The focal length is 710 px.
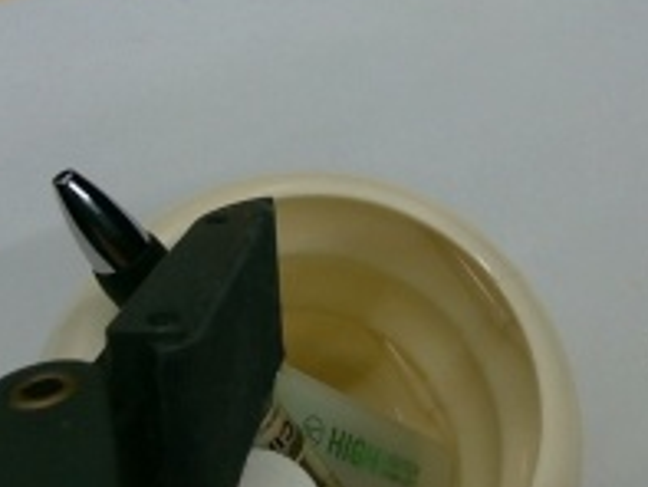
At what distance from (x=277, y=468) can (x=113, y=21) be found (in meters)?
0.225

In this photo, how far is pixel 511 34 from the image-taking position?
32.2 cm

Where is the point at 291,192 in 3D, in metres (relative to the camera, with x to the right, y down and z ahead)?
(-0.006, -0.010, 0.146)

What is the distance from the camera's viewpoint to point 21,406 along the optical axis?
0.216 ft

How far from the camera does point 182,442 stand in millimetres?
69

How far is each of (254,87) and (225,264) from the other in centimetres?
21.5

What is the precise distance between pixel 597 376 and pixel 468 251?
0.126m

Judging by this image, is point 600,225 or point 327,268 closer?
point 327,268

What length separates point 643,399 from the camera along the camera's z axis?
240mm

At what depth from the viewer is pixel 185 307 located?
0.073m

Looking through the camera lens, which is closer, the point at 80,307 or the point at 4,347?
the point at 80,307

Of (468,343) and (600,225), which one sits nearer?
(468,343)

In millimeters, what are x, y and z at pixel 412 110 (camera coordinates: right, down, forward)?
(37, -55, 291)

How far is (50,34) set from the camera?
11.19 inches

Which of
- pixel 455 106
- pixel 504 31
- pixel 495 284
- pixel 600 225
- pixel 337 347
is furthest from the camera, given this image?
pixel 504 31

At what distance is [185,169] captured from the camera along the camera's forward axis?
26.2cm

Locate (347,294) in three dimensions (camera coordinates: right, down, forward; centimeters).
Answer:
(0.6, 1.1, 16.4)

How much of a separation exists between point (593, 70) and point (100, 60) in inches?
8.44

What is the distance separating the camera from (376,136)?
0.923 ft

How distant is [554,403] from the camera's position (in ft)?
0.424

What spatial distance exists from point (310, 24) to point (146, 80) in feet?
0.246

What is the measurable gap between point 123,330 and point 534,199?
0.232 meters

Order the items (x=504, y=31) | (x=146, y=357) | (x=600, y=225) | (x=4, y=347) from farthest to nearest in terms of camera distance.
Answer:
(x=504, y=31) > (x=600, y=225) > (x=4, y=347) > (x=146, y=357)
